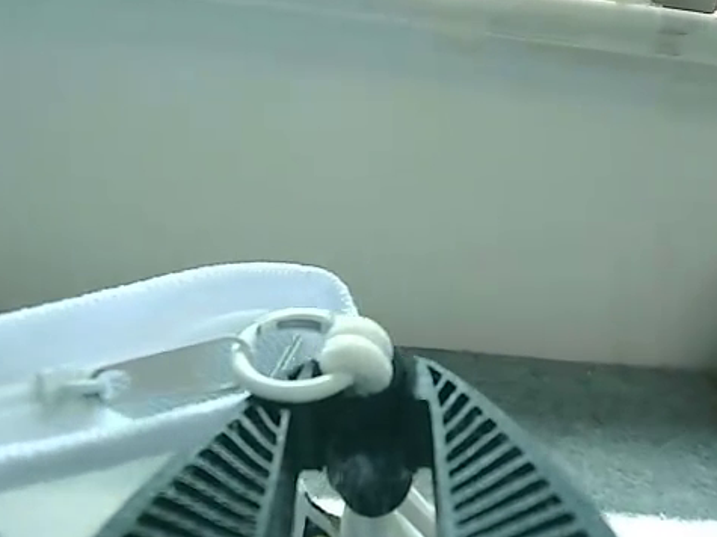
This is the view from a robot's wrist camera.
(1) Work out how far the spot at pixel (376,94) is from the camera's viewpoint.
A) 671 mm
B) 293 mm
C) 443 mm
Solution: C) 443 mm
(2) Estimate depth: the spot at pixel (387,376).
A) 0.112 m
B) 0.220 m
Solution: A) 0.112 m
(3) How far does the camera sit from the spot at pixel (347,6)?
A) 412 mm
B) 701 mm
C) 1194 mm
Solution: A) 412 mm
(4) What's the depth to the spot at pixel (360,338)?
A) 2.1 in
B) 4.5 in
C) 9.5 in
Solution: B) 4.5 in
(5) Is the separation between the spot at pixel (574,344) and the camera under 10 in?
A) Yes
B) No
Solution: B) No
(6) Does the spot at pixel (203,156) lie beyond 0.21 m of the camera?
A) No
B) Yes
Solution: B) Yes
